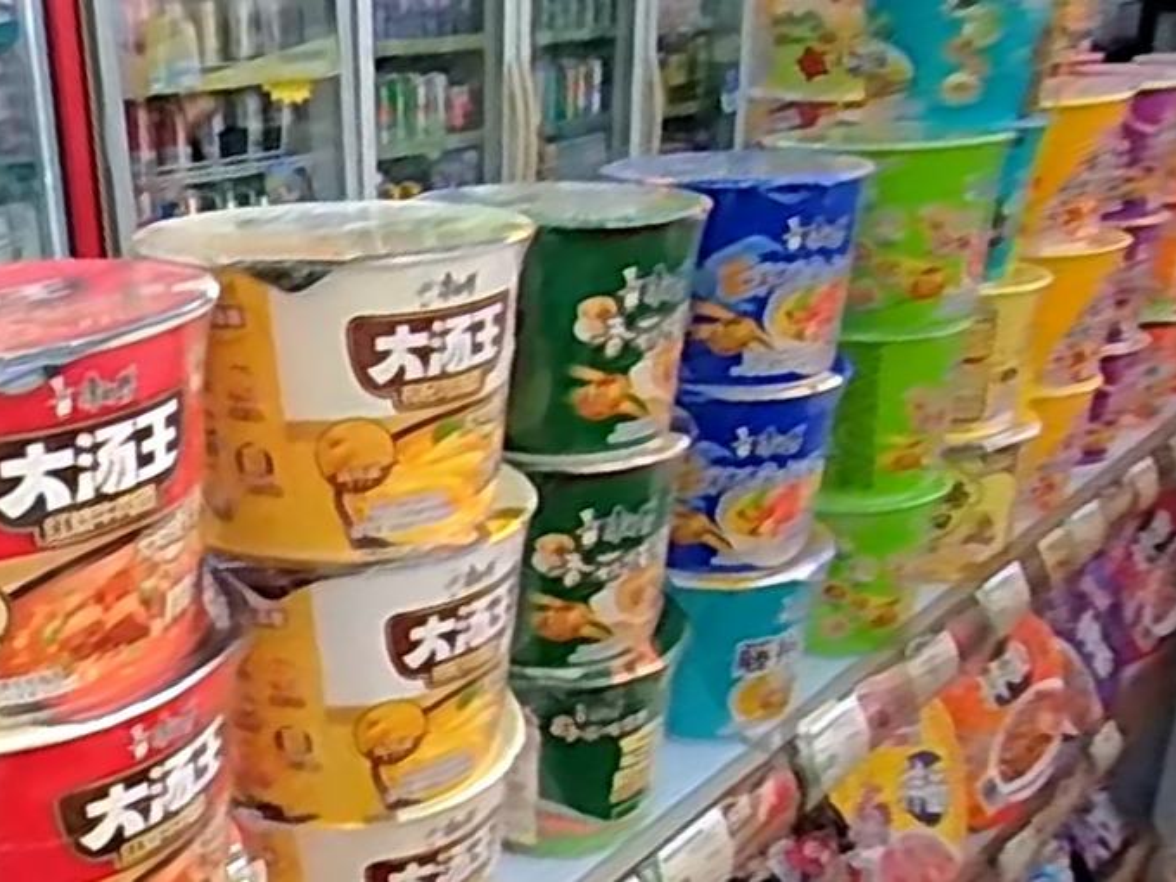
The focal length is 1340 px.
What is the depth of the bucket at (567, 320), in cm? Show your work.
Opposite edges: (424, 198), (709, 200)
Actual size ~ 12.7 cm
Size in the image = sqrt((709 - 424)**2 + (200 - 198)**2) = 285 px
Distance = focal length * actual size / size in the image = 1340 * 12.7 / 285 = 59.7 cm
